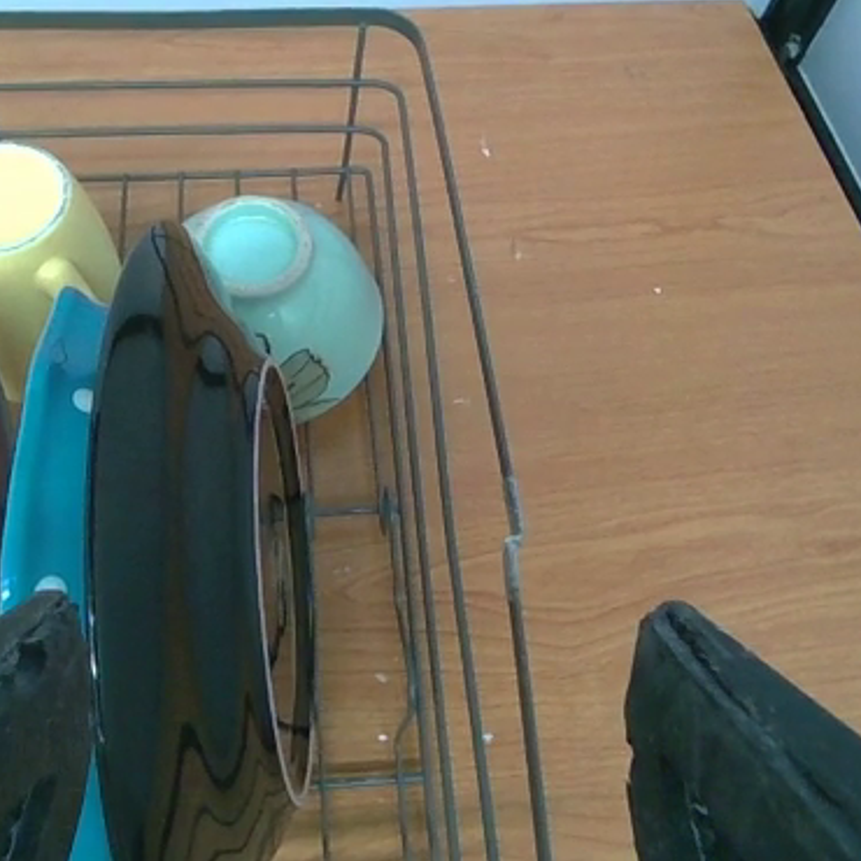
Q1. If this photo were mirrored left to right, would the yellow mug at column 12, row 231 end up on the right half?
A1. Yes.

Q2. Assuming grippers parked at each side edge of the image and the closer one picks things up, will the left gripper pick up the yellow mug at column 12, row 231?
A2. Yes.

